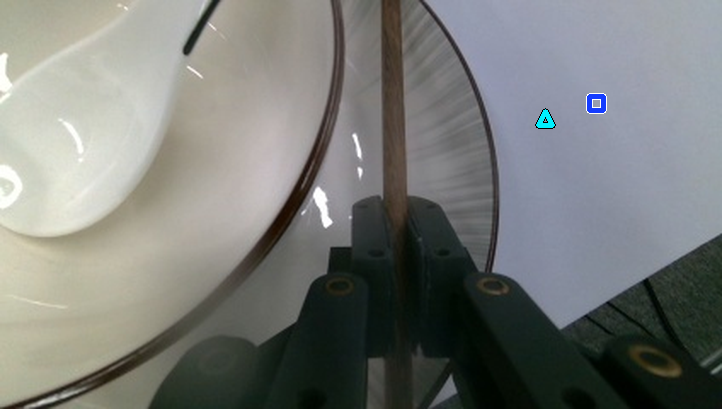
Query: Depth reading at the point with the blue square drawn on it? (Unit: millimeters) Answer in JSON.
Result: {"answer_mm": 147}
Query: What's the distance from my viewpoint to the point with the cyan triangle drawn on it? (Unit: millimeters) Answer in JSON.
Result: {"answer_mm": 143}
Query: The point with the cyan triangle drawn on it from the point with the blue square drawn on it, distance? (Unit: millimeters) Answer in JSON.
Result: {"answer_mm": 24}
